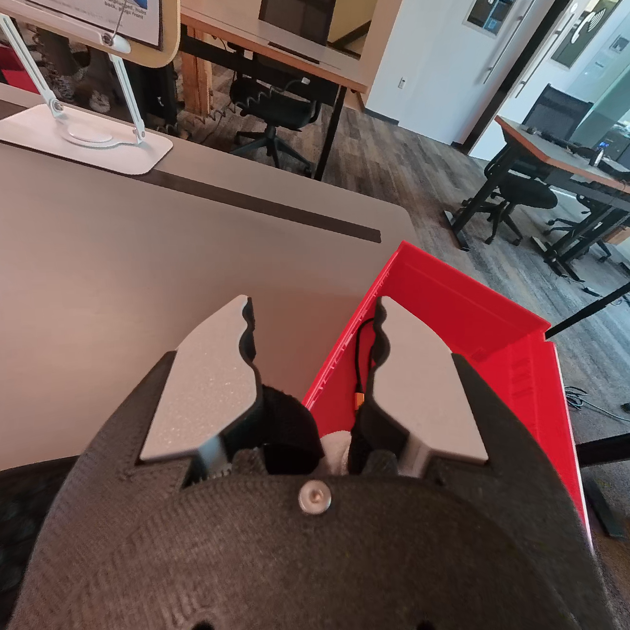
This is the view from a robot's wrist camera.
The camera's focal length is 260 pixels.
Any idea how far the spot at (7, 42) is from the red bin located at (511, 344)?
Options: 1439.4 inches | 149.0 inches | 317.4 inches | 675.9 inches
149.0 inches
In terms of distance from the camera, by what margin does the dark strip located at (265, 208) exceed the red bin located at (511, 344)?
Options: 3.6 inches | 5.1 inches
5.1 inches
Say the depth of the spot at (499, 241).
Options: 152.9 inches | 240.5 inches | 378.4 inches | 97.2 inches
97.2 inches
